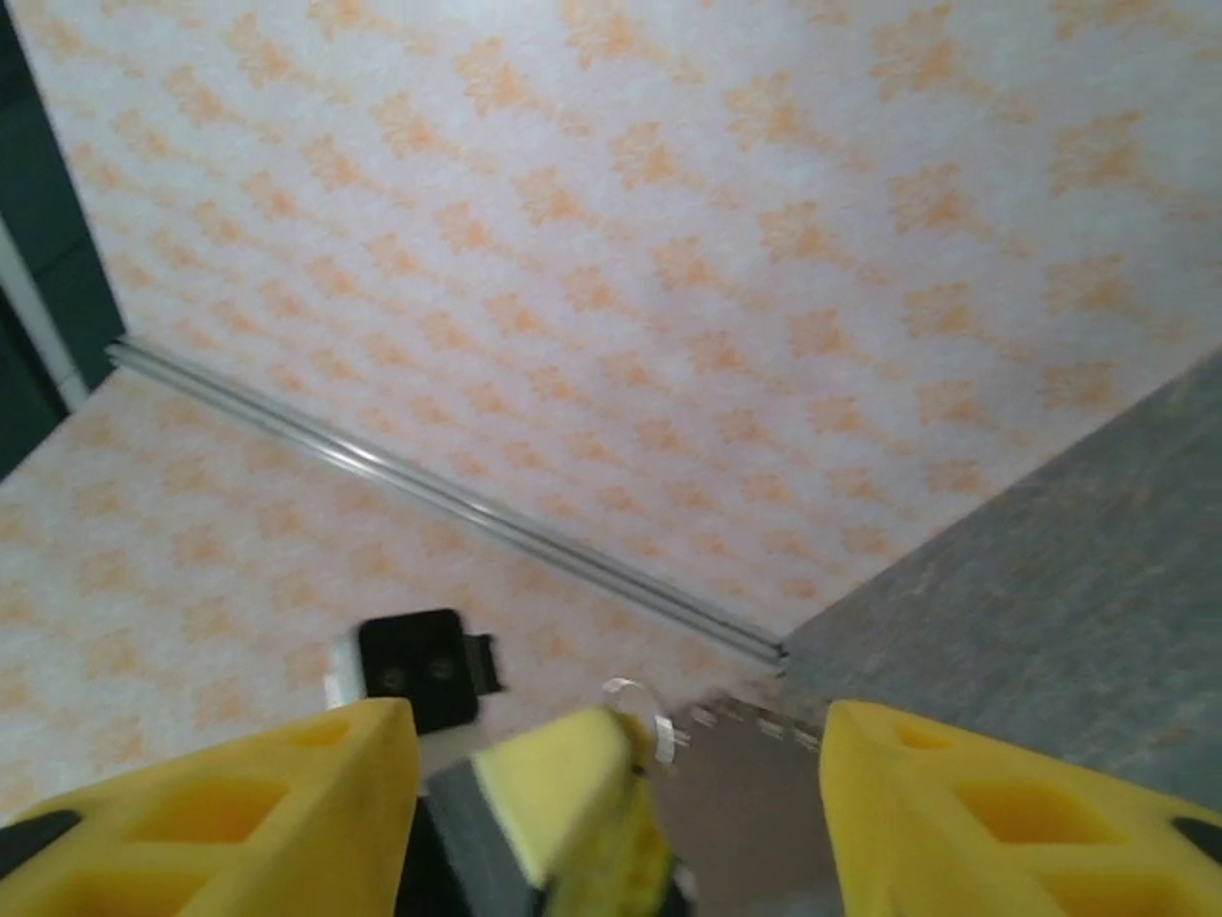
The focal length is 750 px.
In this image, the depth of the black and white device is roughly 25.5 centimeters.
